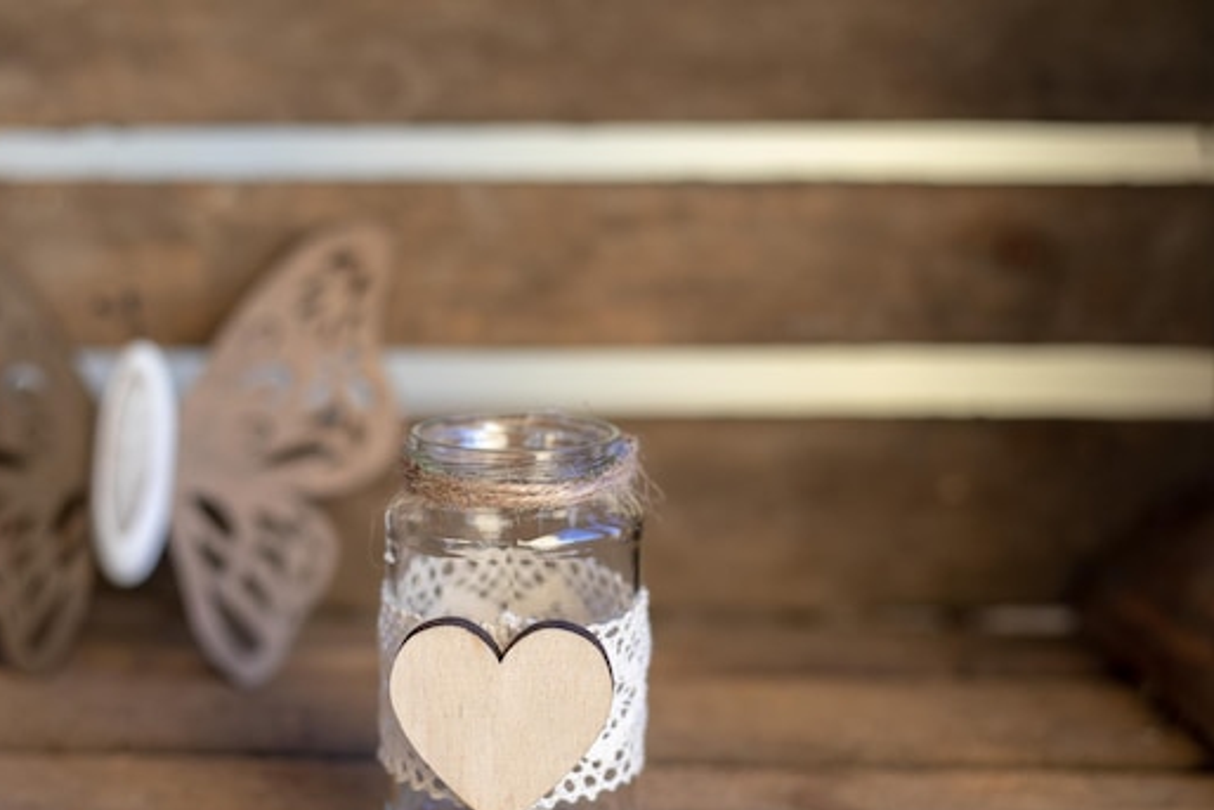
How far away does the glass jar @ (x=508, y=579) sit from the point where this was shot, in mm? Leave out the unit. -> 570
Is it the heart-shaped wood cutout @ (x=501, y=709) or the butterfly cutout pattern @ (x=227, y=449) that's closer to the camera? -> heart-shaped wood cutout
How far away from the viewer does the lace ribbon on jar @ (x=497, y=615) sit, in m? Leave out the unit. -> 0.562
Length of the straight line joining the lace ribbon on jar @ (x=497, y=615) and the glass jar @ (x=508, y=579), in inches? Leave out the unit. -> 0.5
